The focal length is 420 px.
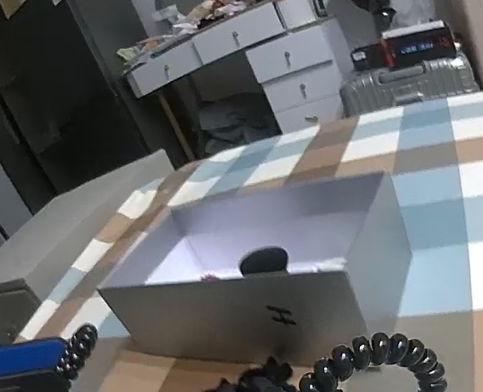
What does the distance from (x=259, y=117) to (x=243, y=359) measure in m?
1.881

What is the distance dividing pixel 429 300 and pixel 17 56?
8.500 ft

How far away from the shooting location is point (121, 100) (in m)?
2.039

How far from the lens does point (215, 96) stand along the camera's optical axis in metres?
2.341

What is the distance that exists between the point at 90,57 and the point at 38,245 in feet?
5.326

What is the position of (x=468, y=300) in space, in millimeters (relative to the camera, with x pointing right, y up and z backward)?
(124, -54, -199)

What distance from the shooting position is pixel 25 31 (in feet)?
6.642

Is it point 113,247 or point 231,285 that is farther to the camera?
point 113,247

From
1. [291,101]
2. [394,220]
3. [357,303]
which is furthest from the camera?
[291,101]

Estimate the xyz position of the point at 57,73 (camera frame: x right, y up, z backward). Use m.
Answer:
(-1.013, 0.717, -2.087)

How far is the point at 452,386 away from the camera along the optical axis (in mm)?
157

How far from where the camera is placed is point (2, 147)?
8.585 feet

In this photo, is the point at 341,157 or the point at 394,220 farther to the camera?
the point at 341,157

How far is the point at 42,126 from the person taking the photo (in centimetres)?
235.9

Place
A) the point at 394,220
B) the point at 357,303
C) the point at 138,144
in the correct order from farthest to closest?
1. the point at 138,144
2. the point at 394,220
3. the point at 357,303

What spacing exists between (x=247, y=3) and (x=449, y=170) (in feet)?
5.348

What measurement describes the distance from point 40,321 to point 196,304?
326 mm

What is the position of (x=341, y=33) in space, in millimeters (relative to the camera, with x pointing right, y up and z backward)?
(431, 783, -1825)

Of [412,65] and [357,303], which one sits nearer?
[357,303]

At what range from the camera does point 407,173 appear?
369 mm

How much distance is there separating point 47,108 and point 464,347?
8.236 ft

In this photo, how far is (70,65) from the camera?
202.5 centimetres

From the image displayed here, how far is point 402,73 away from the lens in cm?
130.4
